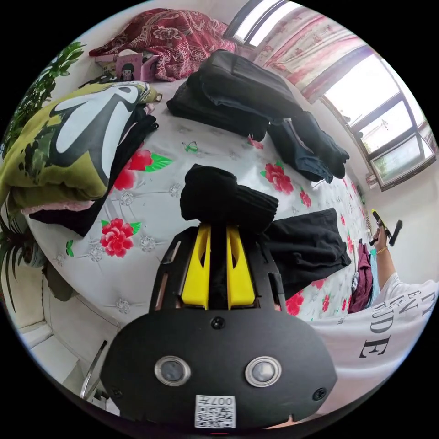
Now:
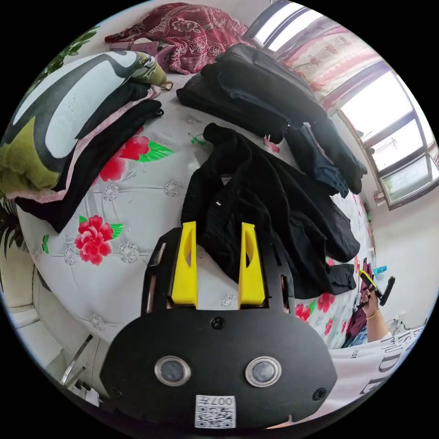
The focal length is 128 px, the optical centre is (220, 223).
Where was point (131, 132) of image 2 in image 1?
[135, 147]
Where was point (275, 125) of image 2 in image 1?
[257, 125]
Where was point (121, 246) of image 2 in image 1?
[141, 240]
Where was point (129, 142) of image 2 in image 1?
[134, 156]
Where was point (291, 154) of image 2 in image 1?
[274, 148]
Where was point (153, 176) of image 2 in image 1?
[159, 182]
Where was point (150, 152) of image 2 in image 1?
[154, 163]
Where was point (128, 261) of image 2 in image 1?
[148, 250]
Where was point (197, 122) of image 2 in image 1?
[188, 131]
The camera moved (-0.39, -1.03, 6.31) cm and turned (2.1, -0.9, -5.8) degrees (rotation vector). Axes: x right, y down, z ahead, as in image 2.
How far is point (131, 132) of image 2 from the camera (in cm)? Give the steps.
In image 1: (135, 147)
Lens distortion: too large to triangulate
Depth ≈ 17.5 cm
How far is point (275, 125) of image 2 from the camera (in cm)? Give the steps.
In image 1: (257, 125)
Lens distortion: too large to triangulate
Depth ≈ 31.4 cm
